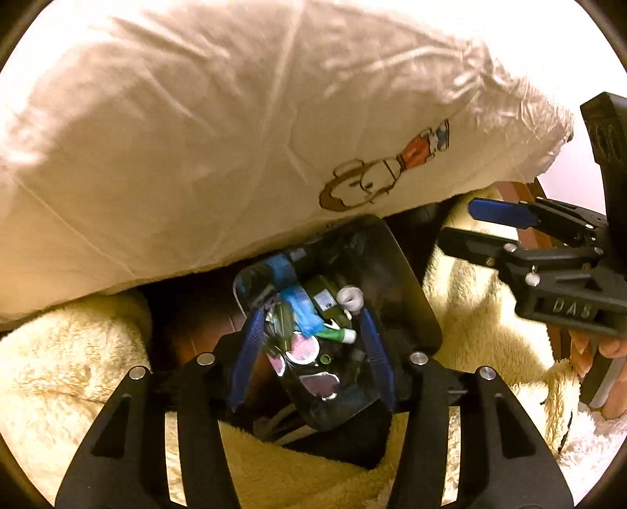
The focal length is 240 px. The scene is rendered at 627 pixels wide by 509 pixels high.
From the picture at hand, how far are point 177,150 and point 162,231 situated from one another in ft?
0.21

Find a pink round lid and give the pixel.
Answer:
(304, 347)

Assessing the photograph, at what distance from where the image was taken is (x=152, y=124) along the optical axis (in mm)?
67

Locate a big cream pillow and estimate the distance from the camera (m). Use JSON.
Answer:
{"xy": [196, 137], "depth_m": 0.083}

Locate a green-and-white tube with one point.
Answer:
(339,335)

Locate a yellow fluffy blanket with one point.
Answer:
(59, 372)

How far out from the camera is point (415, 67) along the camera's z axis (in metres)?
0.09

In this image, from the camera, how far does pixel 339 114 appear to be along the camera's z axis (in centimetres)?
10.3

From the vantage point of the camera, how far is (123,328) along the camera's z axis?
204 millimetres

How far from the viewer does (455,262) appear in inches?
13.23

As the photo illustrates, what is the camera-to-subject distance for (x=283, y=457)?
0.15 metres

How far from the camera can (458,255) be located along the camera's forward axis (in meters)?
0.12

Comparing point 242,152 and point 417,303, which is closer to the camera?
point 242,152

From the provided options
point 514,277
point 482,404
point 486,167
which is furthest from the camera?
point 486,167

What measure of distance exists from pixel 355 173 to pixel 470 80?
108 millimetres

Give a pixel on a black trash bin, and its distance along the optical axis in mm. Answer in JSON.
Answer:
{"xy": [408, 282], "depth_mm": 265}

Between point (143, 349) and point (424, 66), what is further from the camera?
point (143, 349)

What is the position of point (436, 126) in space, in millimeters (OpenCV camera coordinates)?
(84, -86, 134)

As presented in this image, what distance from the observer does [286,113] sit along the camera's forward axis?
92mm

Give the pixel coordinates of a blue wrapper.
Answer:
(302, 309)

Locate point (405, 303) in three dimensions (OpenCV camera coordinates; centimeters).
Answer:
(10.6, 6.0, 26.3)

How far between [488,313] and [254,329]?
0.27m

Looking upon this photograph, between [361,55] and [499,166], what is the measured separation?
0.29 m
